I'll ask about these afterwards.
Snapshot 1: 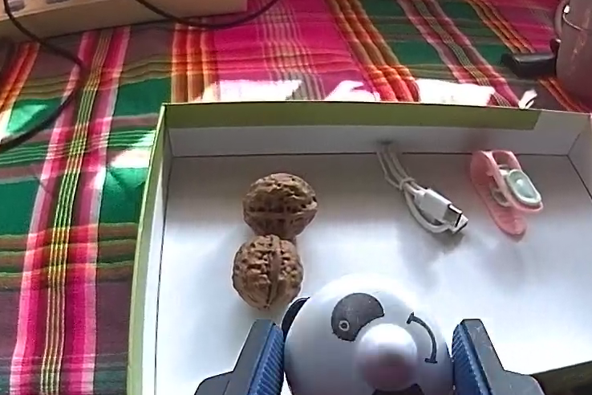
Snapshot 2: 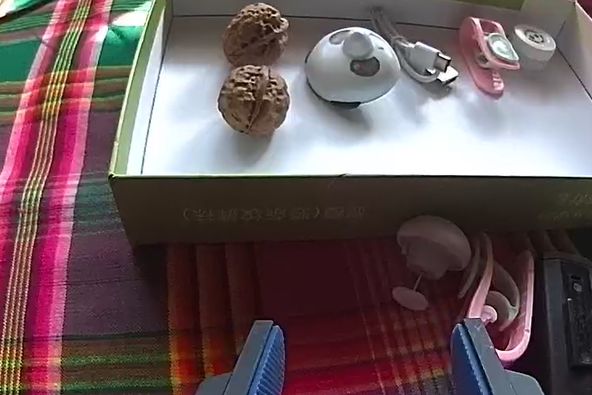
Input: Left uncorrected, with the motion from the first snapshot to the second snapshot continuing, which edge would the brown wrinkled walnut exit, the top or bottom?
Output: Top
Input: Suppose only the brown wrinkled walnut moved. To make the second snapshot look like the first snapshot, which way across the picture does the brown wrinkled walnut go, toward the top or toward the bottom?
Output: Toward the bottom
